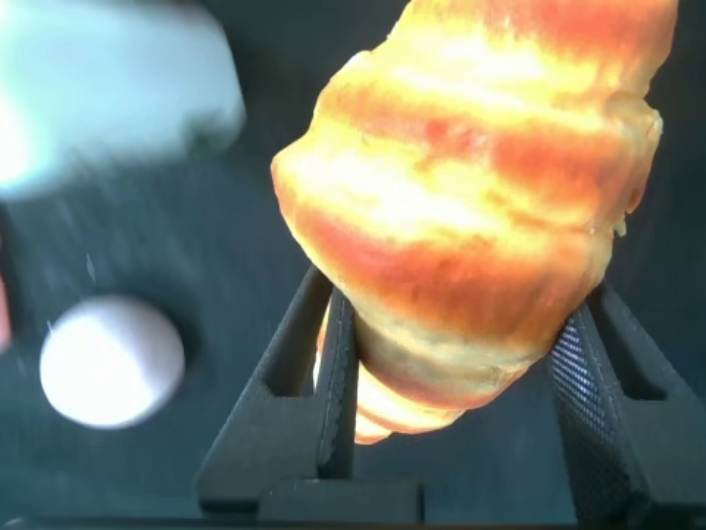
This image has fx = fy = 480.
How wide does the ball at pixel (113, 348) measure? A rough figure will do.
For the ball at pixel (113, 348), the width is 74 mm.

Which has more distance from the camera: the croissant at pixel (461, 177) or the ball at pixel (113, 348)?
In this photo, of the ball at pixel (113, 348) and the croissant at pixel (461, 177), the more distant one is the ball.

